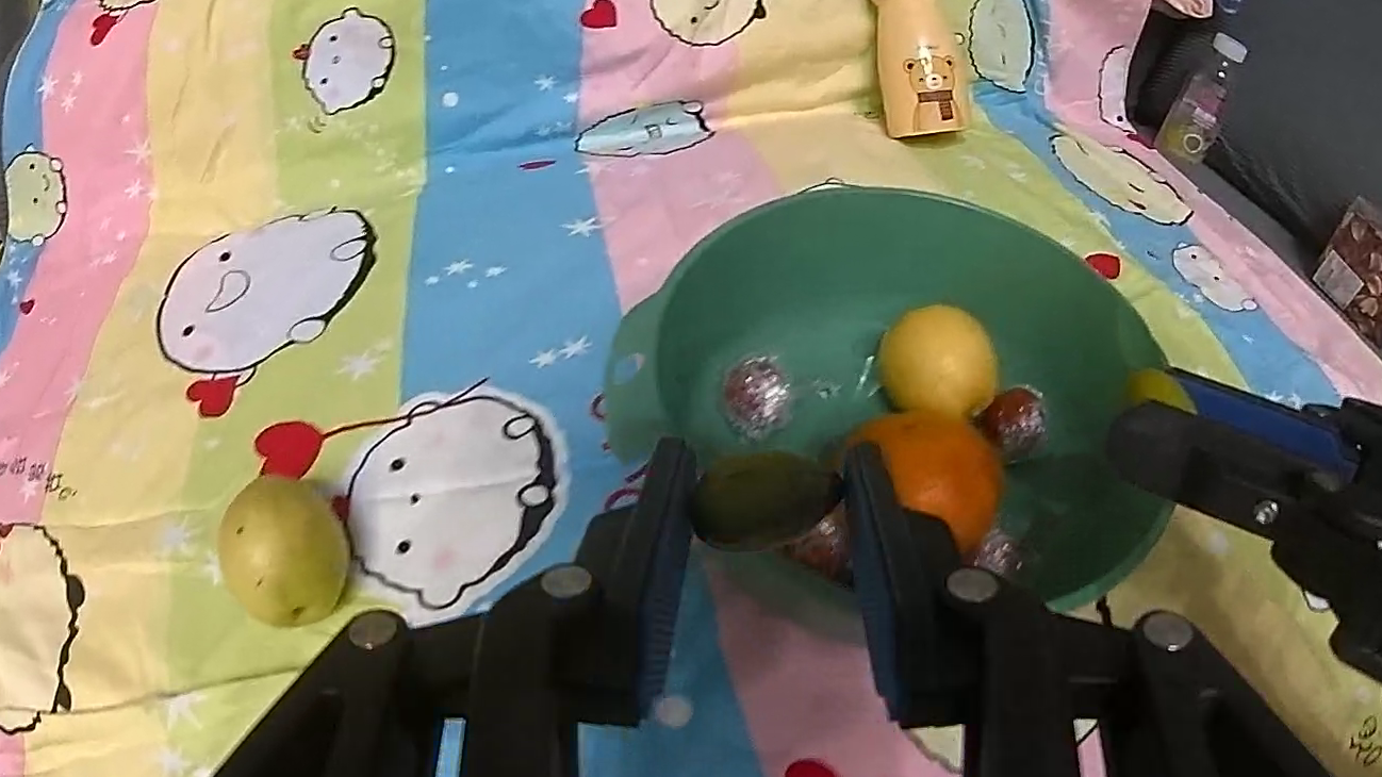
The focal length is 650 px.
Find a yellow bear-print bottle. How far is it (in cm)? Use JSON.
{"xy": [924, 101], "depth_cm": 47.4}
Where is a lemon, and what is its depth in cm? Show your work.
Pixel: (936, 356)
Opposite edges: (880, 351), (997, 368)
Span in the image = √((997 - 880)² + (368 - 351)²) = 118 px
Actual span ≈ 5.3 cm
Depth = focal length · actual span / span in the image = 650 · 5.3 / 118 = 29.2 cm
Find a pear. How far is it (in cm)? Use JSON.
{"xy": [280, 533], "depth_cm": 16.9}
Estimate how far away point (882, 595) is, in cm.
8.1
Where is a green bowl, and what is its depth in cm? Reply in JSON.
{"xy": [806, 279], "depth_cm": 30.2}
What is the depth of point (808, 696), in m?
0.199
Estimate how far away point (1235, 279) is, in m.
0.451
